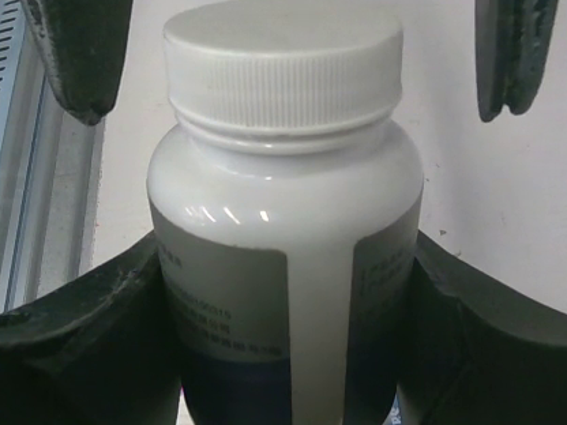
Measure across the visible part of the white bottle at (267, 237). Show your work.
Actual span ≈ 4.7 cm
Edge pixels: (157, 237), (415, 237)
Apparent span = 415 - 157 = 258 px
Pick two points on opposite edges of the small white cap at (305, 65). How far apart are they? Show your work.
Actual span ≈ 3.6 cm
Edge pixels: (168, 70), (401, 62)
Apparent span = sqrt((401 - 168)^2 + (70 - 62)^2) = 233 px
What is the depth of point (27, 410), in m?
0.06
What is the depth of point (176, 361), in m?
0.11
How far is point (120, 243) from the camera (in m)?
0.36
